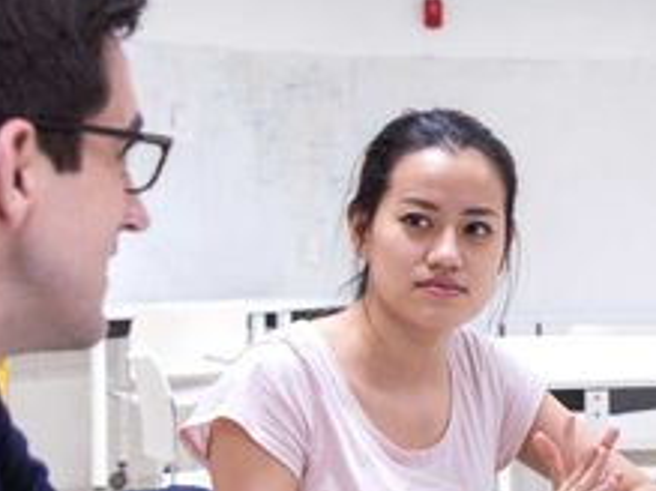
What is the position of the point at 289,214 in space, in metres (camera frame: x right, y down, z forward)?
(-0.17, -0.16, 9.53)

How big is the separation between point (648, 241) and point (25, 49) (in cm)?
874

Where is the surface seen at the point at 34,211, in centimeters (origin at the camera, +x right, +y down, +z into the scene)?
(-18, -2, 126)

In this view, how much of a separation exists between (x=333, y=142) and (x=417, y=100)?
0.52 meters

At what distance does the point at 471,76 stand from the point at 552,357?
3.96 m

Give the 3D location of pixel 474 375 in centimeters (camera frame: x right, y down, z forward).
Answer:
(20, 18, 257)

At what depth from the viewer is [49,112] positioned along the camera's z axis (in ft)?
4.10

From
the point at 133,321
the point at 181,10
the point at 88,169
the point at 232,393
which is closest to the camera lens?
the point at 88,169

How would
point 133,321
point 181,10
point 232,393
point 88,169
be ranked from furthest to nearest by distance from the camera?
point 181,10, point 133,321, point 232,393, point 88,169

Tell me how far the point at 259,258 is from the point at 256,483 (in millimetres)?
7263

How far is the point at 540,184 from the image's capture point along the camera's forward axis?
9772 mm

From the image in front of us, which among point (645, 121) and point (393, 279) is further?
point (645, 121)

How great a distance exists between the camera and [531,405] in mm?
2655

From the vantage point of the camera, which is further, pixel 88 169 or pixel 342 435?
pixel 342 435

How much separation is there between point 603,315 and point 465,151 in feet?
24.3

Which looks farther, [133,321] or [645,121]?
[645,121]

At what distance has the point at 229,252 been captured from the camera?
9.47m

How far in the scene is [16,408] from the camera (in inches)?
318

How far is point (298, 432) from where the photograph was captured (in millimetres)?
2315

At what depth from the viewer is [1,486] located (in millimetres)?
1500

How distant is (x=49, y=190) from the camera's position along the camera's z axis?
1.26 metres

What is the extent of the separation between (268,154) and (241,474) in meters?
7.29

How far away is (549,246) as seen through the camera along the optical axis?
9753 mm
